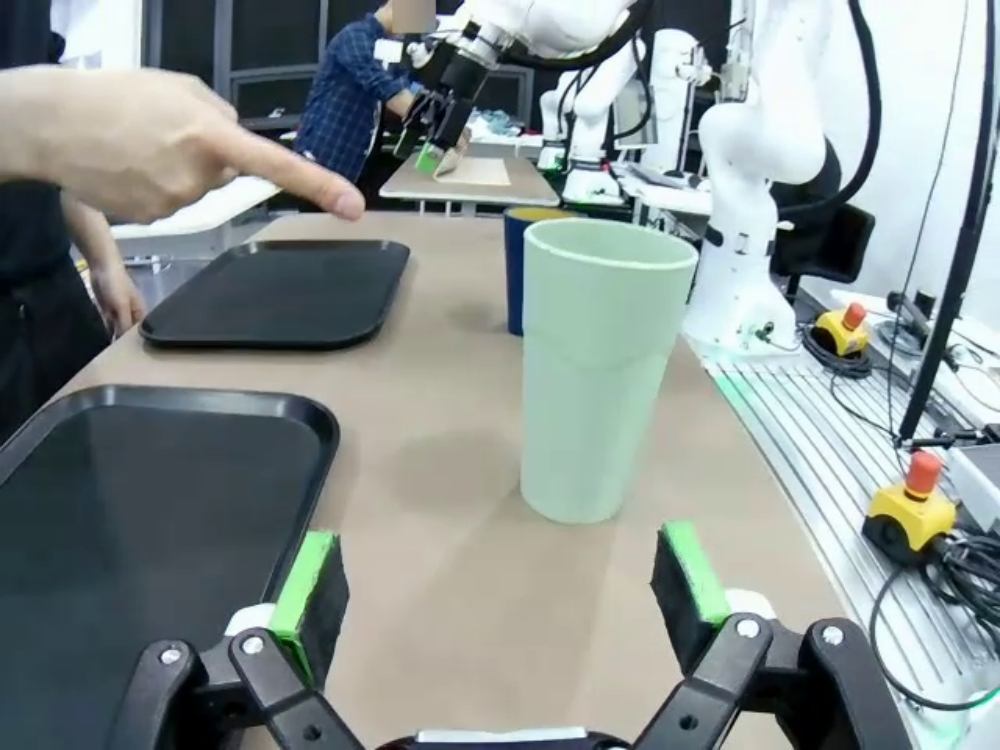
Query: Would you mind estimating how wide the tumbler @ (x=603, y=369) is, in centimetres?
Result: about 7 cm
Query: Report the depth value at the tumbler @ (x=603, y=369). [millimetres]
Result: about 265 mm
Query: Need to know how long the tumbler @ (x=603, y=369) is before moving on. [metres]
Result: about 0.17 m
